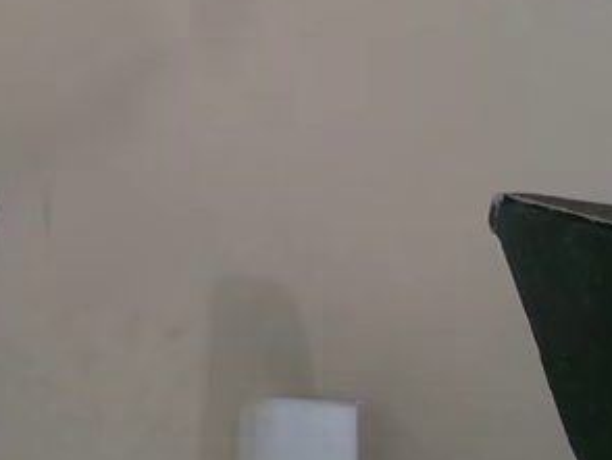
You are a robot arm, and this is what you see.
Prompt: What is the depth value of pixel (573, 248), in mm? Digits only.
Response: 93

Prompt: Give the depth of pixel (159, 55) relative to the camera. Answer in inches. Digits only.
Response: 9.2

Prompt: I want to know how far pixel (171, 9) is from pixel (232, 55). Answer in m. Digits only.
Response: 0.023

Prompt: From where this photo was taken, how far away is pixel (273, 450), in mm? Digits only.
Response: 206

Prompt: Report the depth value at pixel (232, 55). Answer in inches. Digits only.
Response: 9.4

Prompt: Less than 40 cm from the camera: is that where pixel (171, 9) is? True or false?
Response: True.

